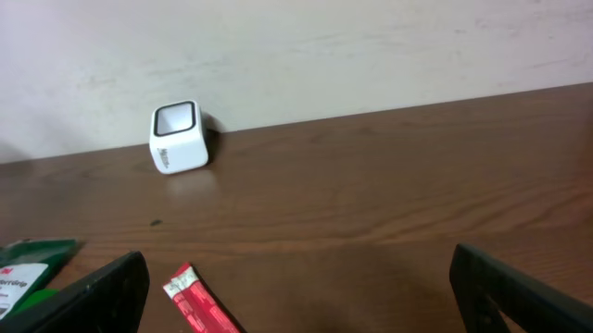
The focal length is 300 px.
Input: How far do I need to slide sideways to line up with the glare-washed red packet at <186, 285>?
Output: 106 millimetres left
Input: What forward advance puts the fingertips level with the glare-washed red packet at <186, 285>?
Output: approximately 145 millimetres
